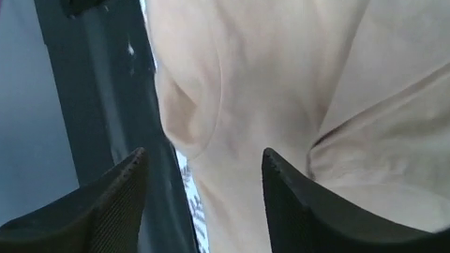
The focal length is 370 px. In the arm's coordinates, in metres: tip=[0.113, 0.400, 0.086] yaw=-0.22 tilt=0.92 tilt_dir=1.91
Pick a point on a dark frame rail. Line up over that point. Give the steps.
Dark frame rail: pixel (104, 113)
Spot straight below the gripper: (278, 128)
Offset right in the picture: about -0.149 m
Offset up in the picture: about -0.004 m
Picture right, in the arm's axes = (cos(yaw), sin(yaw)) = (cos(-0.22), sin(-0.22)) = (0.976, -0.218)
Picture up, in the arm's axes = (-sin(yaw), cos(yaw)) = (0.218, 0.976)
Move = offset right * picture right + offset up * picture up = -0.149 * (0.976, -0.218) + (-0.004) * (0.218, 0.976) = (-0.146, 0.029) m
New position = tip + move = (0.113, 0.400) + (-0.146, 0.029) = (-0.033, 0.429) m
Length of the move = sqrt((-0.146)^2 + 0.029^2) = 0.149 m
Lined up already (within 0.02 m)? 0.149 >= 0.02, so no
